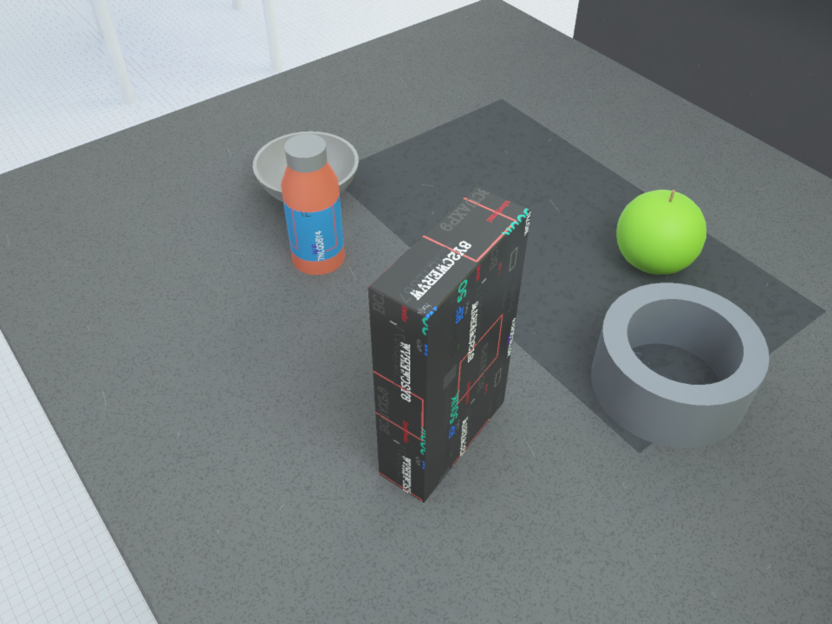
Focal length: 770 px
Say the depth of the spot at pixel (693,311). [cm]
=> 54.7 centimeters
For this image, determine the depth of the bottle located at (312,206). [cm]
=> 57.6 centimeters
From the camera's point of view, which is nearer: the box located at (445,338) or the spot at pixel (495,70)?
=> the box located at (445,338)
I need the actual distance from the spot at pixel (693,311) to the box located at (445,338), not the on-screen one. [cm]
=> 23.8 centimeters
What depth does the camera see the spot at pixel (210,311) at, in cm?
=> 60.0 centimeters
